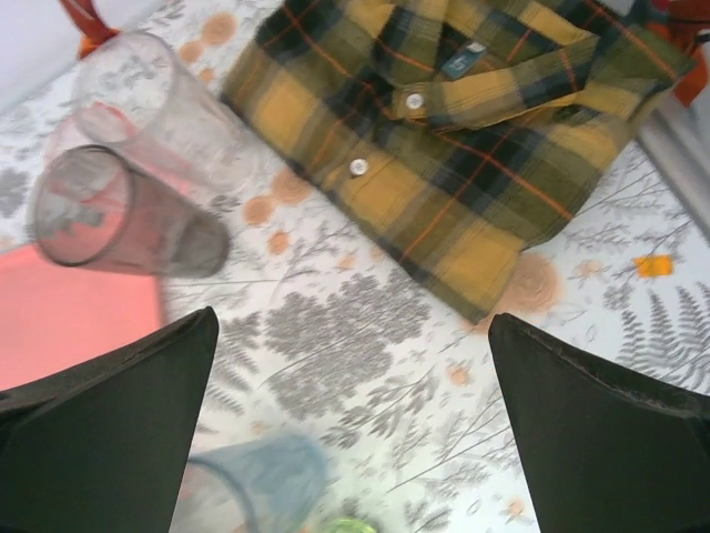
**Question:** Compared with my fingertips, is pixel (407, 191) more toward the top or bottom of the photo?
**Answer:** top

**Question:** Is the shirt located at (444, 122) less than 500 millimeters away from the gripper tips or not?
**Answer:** yes

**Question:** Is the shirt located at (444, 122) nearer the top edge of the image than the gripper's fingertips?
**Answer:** yes

